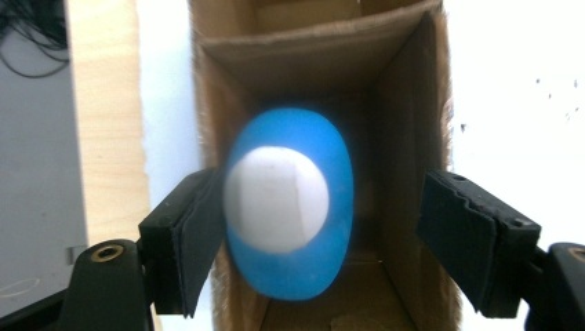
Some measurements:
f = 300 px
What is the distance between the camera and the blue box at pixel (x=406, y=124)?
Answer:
Depth: 0.156 m.
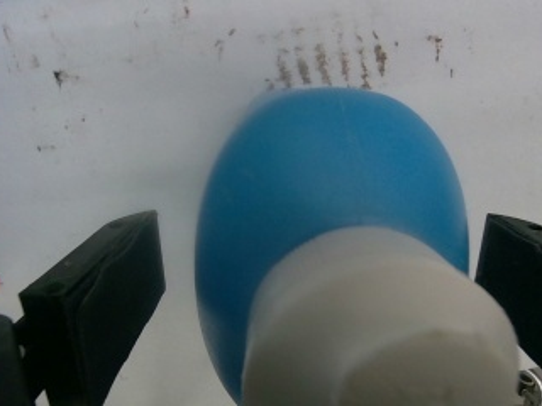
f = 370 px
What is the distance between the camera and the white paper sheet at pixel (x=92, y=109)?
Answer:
Depth: 0.211 m.
